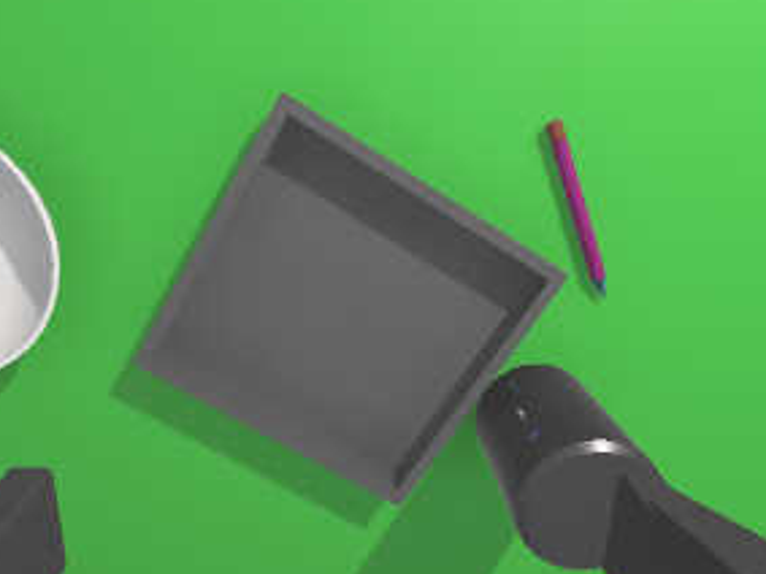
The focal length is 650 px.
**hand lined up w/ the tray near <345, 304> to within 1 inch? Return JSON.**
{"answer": false}

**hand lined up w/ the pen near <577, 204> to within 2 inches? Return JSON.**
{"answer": false}

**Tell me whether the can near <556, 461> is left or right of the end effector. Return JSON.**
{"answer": "right"}

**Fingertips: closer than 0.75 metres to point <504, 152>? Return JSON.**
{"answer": true}

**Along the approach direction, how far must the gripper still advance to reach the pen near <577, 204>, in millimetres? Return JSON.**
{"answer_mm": 276}

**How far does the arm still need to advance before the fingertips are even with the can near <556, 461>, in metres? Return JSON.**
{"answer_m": 0.174}

